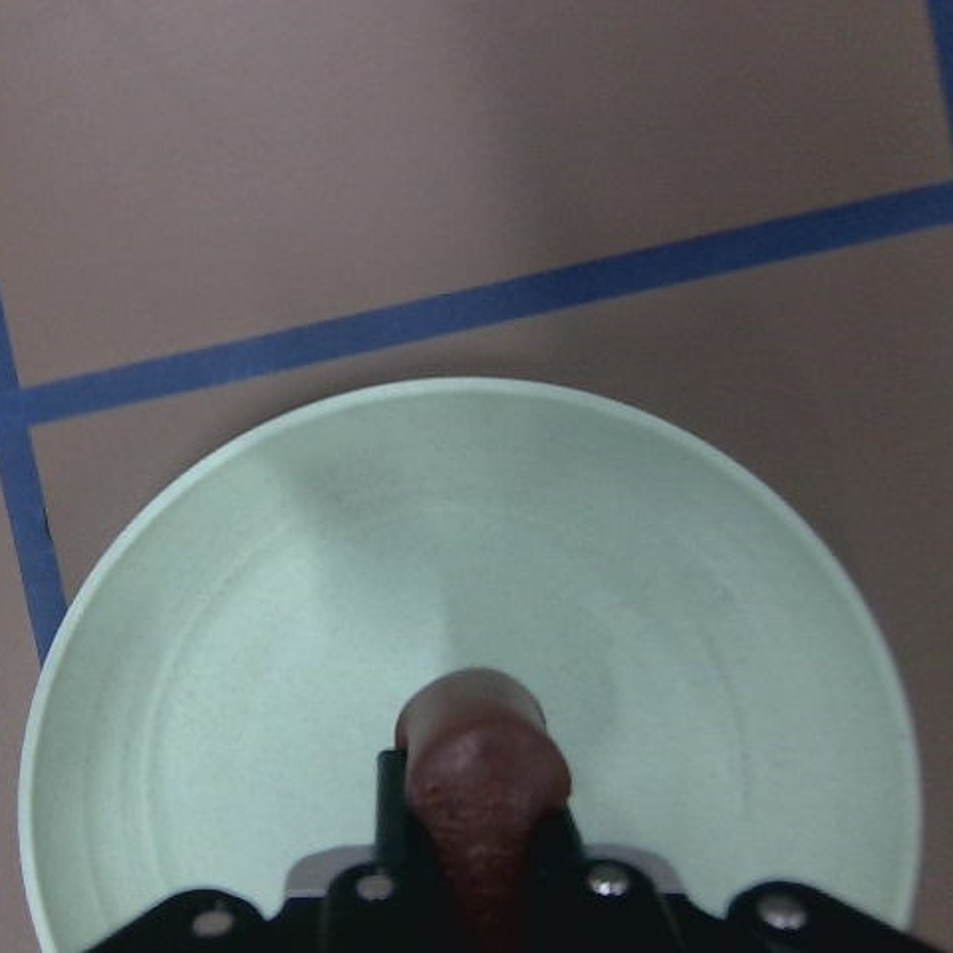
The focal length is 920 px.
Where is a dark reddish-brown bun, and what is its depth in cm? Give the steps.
Location: (481, 763)
Edges: (430, 835), (568, 774)
Size in pixels = √((568 − 430)² + (835 − 774)²) = 151 px
True size ≈ 2.1 cm
Distance from the camera = focal length × true size / size in pixels = 920 × 2.1 / 151 = 12.8 cm
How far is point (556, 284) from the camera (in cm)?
22.1
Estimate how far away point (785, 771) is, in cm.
21.1
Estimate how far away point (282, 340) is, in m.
0.225
